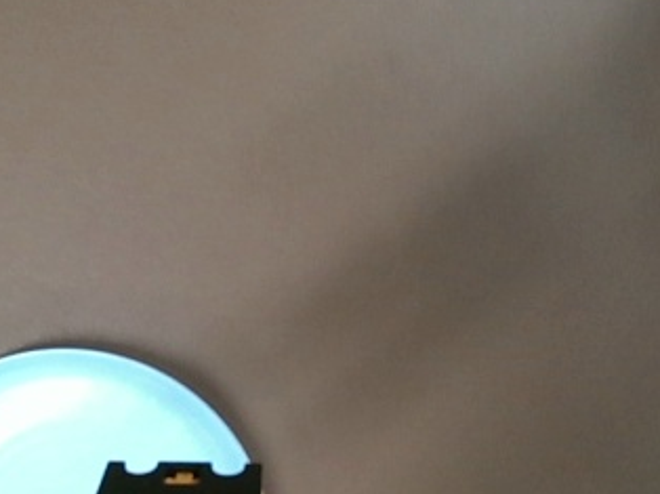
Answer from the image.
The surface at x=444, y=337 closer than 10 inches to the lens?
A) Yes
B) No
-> B
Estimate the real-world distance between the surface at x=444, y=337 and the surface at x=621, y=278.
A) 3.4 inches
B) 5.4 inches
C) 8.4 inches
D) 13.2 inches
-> A
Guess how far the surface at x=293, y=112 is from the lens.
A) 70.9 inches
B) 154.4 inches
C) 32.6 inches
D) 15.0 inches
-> D
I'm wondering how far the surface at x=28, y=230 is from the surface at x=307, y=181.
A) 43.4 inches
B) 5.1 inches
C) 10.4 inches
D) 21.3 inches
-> B
